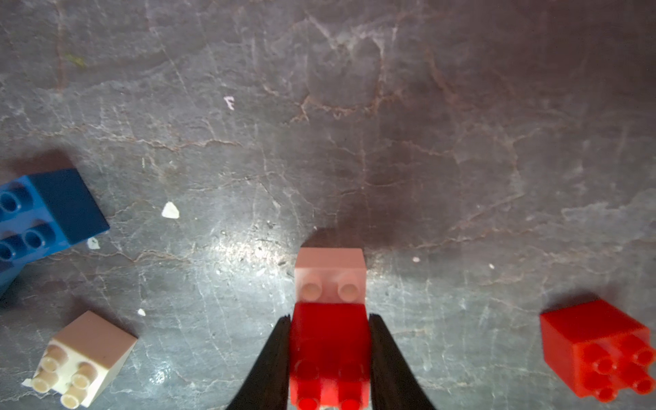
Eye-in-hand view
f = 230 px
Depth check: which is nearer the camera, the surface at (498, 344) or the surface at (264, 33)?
surface at (264, 33)
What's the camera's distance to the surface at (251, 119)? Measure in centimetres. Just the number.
10.4
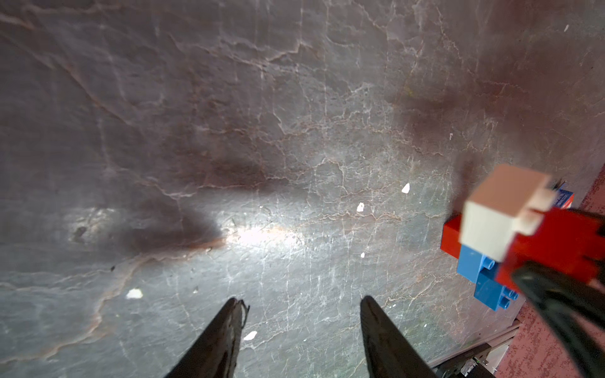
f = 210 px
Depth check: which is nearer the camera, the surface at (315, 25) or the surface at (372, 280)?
surface at (315, 25)
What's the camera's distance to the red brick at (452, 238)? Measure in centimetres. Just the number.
22.2
